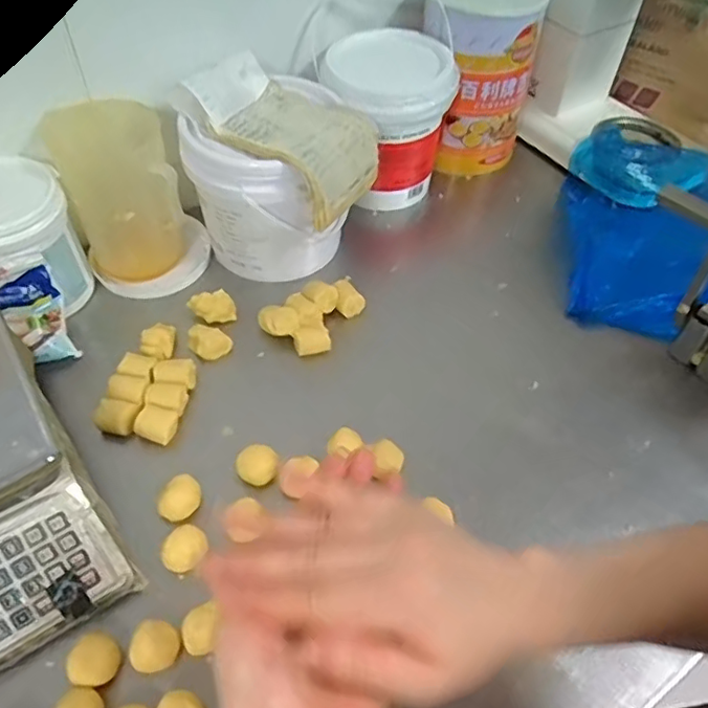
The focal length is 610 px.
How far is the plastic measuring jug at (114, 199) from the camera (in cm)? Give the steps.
Endpoints: (90, 99), (169, 295)
Actual size ~ 27.2 cm
Size in pixels = sqrt((169 - 90)**2 + (295 - 99)**2) = 211 px
Depth = focal length * actual size / size in pixels = 610 * 27.2 / 211 = 78.6 cm
